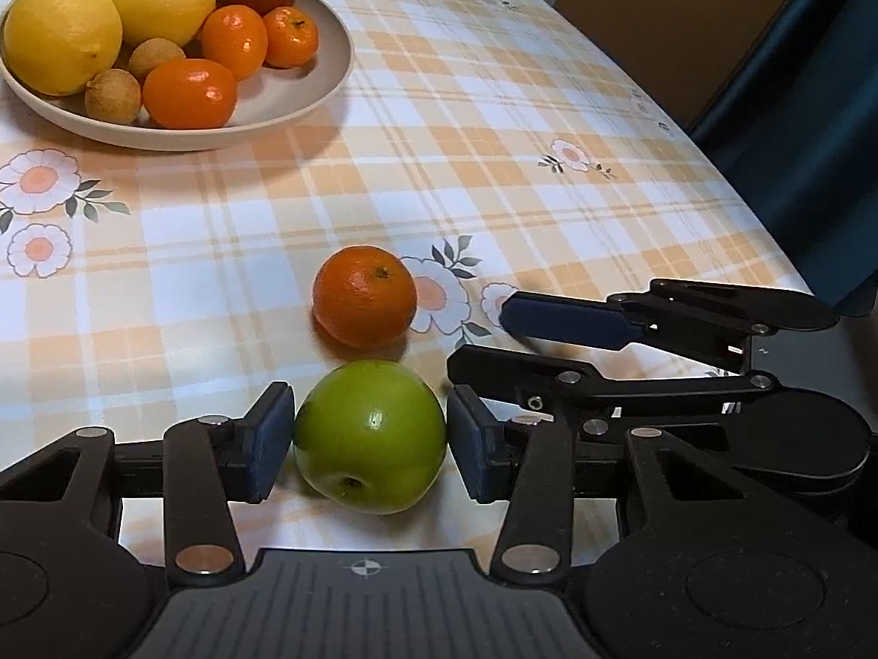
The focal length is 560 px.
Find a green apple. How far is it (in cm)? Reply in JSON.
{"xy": [370, 436], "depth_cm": 13.5}
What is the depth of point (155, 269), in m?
0.20
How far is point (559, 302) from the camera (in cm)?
21.6
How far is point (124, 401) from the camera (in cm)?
16.8
